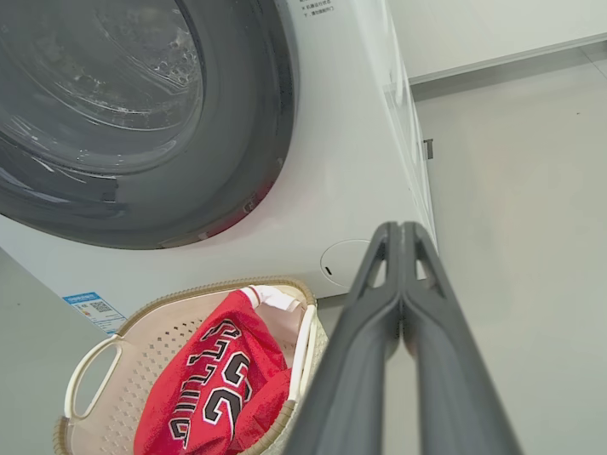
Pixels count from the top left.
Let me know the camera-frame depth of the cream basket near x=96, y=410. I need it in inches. 20.3 inches.
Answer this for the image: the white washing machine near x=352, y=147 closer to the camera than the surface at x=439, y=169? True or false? True
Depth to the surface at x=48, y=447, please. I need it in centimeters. Approximately 66.9 centimeters.
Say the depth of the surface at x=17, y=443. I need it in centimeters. 69.8 centimeters from the camera.
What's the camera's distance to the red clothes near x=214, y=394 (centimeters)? I'd say 47.1 centimeters.
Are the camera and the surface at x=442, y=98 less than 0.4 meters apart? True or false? False
